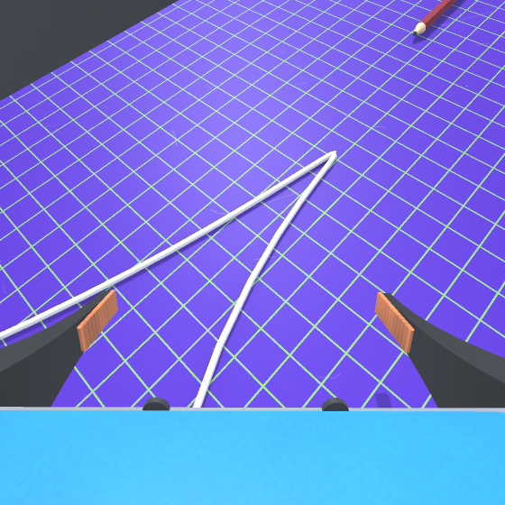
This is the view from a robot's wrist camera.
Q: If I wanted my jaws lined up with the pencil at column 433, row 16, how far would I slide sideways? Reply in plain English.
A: Best guess: 159 mm to the right.
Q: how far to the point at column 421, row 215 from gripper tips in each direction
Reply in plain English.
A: 106 mm to the right, 21 mm up and 69 mm forward in the gripper frame.
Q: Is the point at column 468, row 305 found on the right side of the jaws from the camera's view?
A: Yes.
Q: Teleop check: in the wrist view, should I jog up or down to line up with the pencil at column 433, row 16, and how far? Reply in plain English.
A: About 165 mm up.
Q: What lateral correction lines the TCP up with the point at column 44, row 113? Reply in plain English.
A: For the point at column 44, row 113: 163 mm to the left.
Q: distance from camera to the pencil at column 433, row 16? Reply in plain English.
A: Close to 272 mm.
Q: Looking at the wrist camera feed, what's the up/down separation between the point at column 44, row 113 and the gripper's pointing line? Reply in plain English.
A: Looks like 86 mm up.
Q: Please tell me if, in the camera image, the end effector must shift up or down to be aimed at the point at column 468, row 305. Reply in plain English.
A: Needs to go down.
